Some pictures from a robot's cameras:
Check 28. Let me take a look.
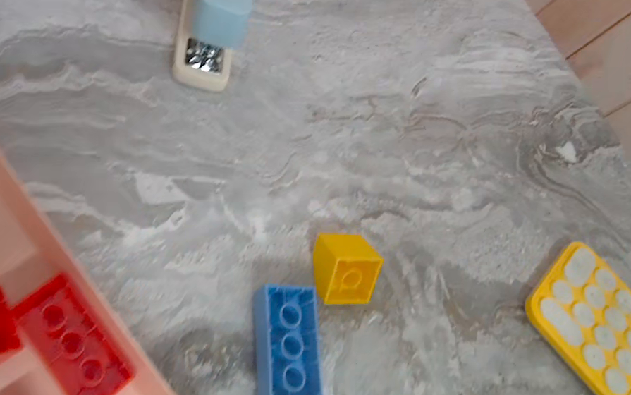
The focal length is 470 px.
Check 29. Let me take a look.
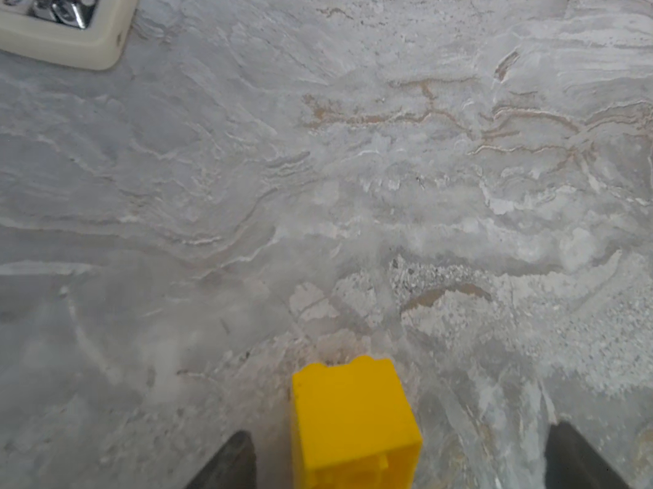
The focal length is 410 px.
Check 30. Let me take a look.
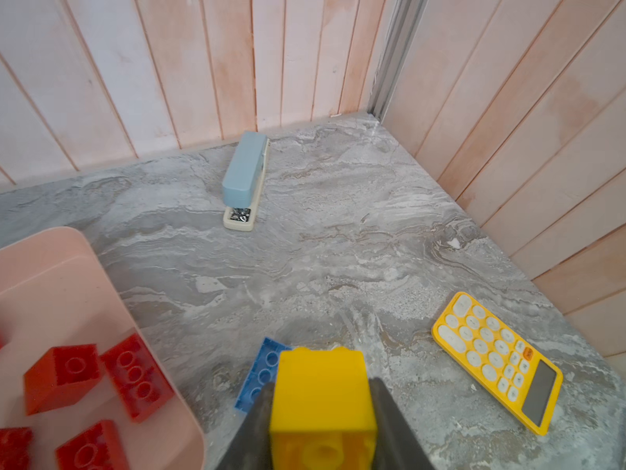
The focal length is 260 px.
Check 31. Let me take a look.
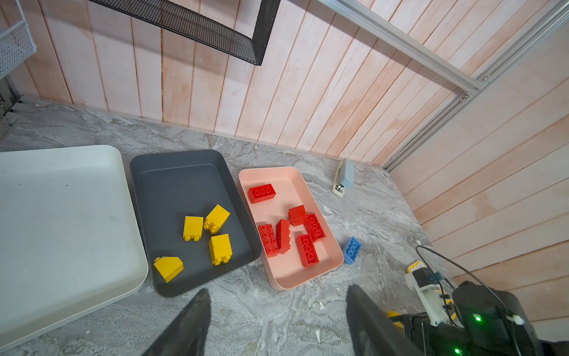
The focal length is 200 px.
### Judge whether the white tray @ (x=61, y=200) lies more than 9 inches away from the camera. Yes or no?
Yes.

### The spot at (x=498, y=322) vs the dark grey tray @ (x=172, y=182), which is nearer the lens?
The spot at (x=498, y=322).

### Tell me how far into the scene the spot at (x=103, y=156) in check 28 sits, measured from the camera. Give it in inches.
The camera is 10.8 inches from the spot at (x=103, y=156) in check 28.

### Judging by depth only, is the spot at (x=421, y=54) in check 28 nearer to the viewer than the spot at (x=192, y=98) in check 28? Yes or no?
No.

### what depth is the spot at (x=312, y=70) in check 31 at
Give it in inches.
The depth is 21.5 inches.

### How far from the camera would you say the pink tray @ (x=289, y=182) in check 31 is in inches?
23.0 inches.

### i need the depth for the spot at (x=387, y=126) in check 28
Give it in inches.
I'd estimate 15.3 inches.

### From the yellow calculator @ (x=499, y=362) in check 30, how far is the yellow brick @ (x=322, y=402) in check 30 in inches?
I get 12.5 inches.

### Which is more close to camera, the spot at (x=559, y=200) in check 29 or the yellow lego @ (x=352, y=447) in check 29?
Should be the yellow lego @ (x=352, y=447) in check 29.

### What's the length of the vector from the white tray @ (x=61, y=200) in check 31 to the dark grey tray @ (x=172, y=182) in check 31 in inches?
Roughly 6.7 inches.

